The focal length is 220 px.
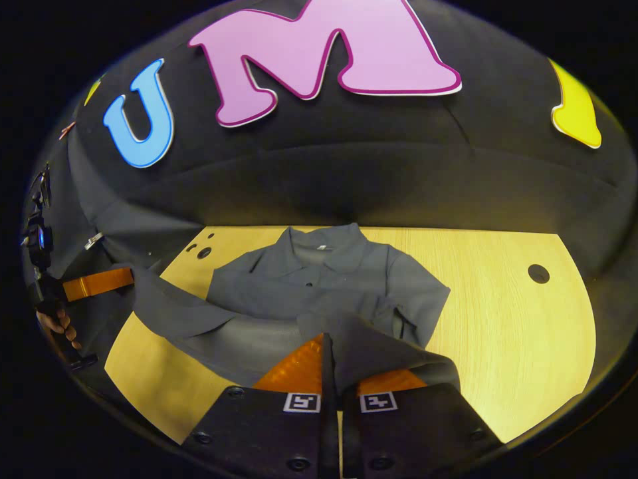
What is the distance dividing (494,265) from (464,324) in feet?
0.519

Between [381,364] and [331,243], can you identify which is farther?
[331,243]

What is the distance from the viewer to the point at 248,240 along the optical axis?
584mm

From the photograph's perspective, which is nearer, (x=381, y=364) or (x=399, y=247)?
(x=381, y=364)

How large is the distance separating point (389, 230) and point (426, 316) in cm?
25.0

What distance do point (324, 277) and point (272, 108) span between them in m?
0.339

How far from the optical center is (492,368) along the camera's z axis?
0.539 feet

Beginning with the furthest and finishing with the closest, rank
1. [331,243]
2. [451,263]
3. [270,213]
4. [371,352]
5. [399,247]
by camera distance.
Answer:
[270,213], [331,243], [399,247], [451,263], [371,352]

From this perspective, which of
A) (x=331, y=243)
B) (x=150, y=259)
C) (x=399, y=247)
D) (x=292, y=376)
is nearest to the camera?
(x=292, y=376)

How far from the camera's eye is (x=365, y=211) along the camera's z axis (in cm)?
43.4

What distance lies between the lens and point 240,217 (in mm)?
582

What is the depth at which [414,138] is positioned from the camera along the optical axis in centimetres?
25.0

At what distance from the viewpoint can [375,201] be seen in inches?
15.66

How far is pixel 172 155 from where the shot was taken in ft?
1.182

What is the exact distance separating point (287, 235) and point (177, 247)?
58.3 centimetres

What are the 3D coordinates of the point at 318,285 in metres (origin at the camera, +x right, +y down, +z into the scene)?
(-0.002, 0.096, 0.384)

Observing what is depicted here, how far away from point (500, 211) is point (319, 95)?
404mm

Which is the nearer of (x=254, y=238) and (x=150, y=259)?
(x=254, y=238)

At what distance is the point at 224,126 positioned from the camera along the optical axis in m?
0.288

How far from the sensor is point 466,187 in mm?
297

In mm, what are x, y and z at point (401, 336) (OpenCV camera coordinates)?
(110, 150, 248)

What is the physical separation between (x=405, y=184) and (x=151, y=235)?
2.984 ft

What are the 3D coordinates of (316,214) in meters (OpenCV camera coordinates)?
(-0.006, -0.065, 0.484)
